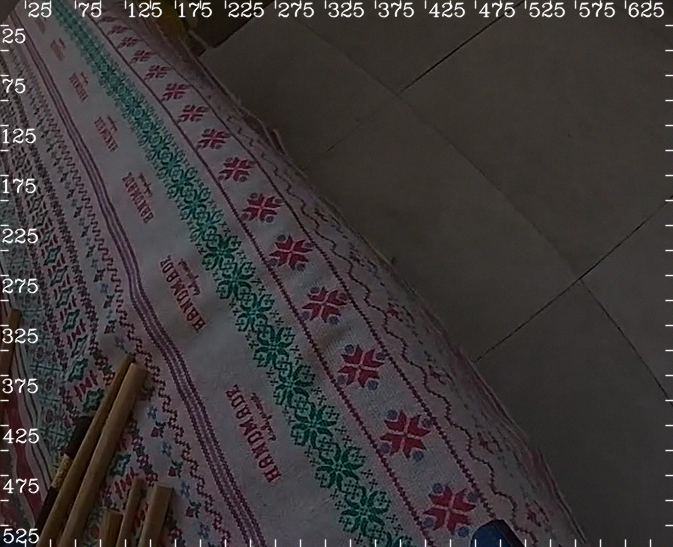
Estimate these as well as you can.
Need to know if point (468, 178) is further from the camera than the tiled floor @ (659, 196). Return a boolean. True
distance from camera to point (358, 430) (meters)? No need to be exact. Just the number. 0.17
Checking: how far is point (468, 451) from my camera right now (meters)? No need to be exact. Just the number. 0.16
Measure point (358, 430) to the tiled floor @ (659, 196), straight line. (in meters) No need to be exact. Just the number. 0.44
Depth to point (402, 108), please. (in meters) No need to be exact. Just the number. 0.60
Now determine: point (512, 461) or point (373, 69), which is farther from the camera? point (373, 69)
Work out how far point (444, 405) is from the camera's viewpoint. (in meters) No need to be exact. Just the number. 0.17
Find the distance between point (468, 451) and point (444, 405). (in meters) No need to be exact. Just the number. 0.02
